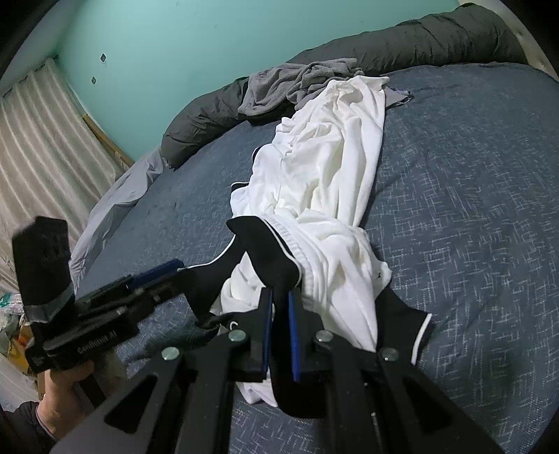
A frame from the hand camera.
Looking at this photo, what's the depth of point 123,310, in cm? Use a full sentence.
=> Along the camera's viewing axis, point 123,310 is 11 cm out.
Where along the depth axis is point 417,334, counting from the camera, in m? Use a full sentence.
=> Looking through the camera, point 417,334 is about 0.10 m away.
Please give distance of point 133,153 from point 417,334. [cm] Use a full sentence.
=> The Euclidean distance from point 133,153 to point 417,334 measures 216 cm.
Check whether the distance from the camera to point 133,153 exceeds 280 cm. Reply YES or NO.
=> NO
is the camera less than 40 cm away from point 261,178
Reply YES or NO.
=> YES
